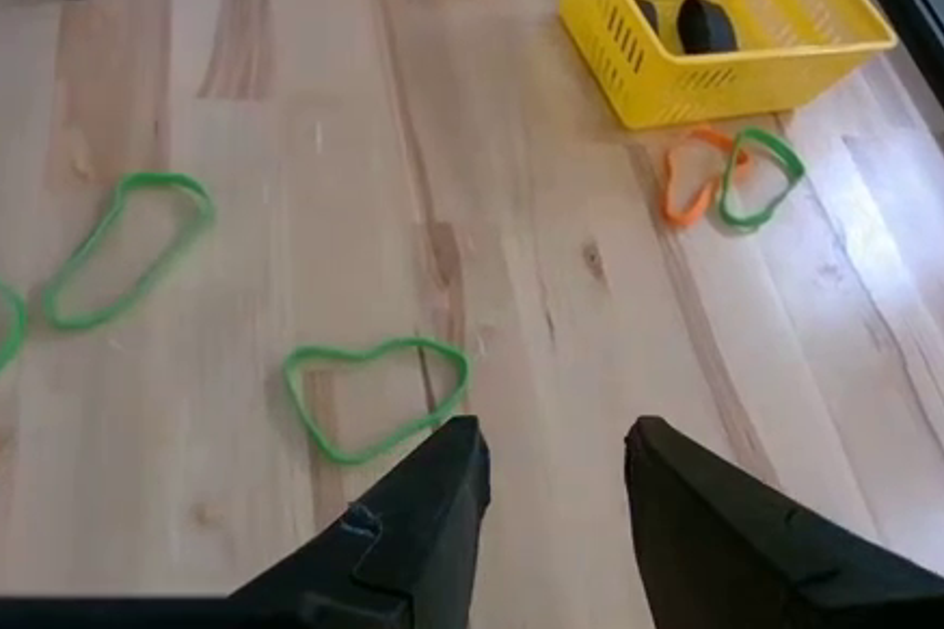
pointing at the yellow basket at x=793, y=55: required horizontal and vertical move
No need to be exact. 13 cm right; 6 cm up
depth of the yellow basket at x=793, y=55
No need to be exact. approx. 33 cm
